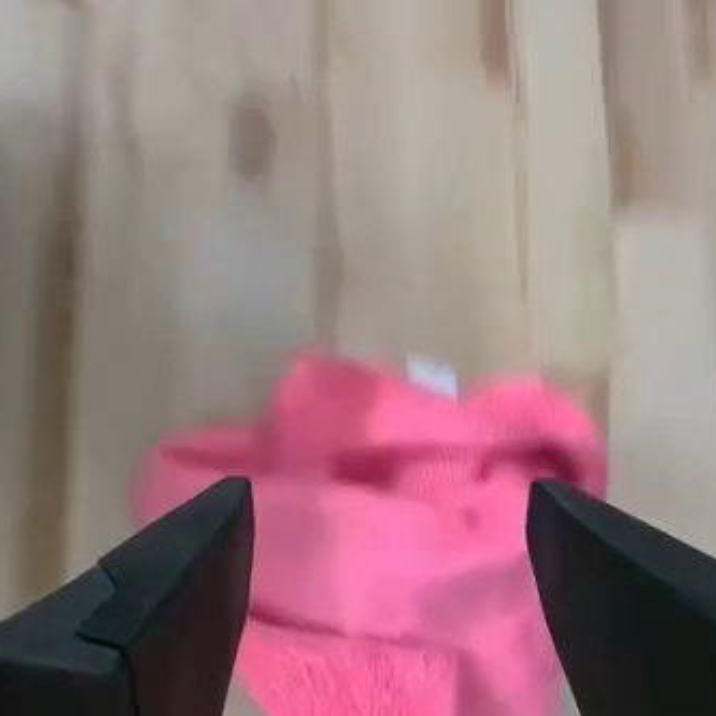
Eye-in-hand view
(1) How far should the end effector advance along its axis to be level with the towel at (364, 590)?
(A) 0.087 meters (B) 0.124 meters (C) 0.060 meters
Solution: (A) 0.087 meters
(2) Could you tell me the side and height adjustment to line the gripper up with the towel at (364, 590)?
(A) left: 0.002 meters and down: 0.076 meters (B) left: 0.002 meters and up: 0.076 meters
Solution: (A) left: 0.002 meters and down: 0.076 meters
